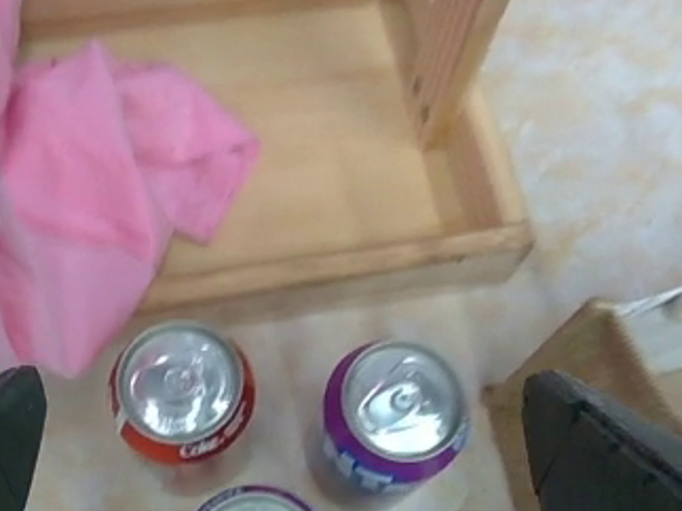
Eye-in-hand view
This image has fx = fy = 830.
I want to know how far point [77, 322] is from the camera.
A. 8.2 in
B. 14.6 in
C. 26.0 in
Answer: B
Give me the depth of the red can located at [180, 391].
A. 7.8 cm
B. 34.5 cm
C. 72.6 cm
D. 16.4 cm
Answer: B
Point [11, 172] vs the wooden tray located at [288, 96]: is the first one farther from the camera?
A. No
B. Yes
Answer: A
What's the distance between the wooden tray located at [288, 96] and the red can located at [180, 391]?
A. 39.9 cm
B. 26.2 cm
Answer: B
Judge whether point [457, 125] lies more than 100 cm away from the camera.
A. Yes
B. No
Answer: B
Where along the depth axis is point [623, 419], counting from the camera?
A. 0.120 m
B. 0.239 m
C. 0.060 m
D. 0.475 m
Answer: A
